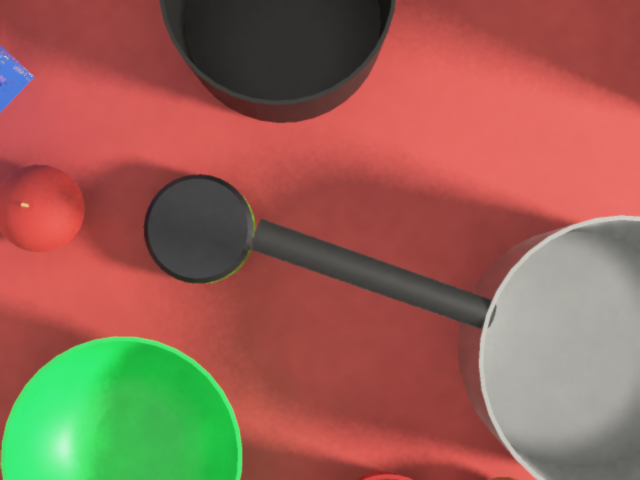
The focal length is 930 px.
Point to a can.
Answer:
(199, 229)

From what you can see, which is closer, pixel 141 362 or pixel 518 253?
pixel 518 253

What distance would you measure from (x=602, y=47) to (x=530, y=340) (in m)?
0.245

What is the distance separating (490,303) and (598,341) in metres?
0.156

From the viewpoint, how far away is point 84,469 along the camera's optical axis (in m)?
0.736

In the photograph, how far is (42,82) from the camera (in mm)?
755

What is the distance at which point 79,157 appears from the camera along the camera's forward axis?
75.3 centimetres

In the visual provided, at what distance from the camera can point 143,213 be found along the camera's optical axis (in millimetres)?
751

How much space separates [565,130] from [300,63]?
22.2 centimetres

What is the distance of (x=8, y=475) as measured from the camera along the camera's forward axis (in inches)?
26.65

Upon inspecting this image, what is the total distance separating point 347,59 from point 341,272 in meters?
0.215

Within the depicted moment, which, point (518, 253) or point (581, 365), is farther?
point (581, 365)

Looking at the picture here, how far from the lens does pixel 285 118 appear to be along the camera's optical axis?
2.396 feet

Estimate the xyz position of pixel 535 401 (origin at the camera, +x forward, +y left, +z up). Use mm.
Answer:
(743, -172, -129)

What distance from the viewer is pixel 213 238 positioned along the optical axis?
71.6 cm

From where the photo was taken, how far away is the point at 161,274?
750 millimetres

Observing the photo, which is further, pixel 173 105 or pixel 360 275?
pixel 173 105

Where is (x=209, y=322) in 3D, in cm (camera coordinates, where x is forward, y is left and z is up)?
(74.8, 8.9, -6.6)
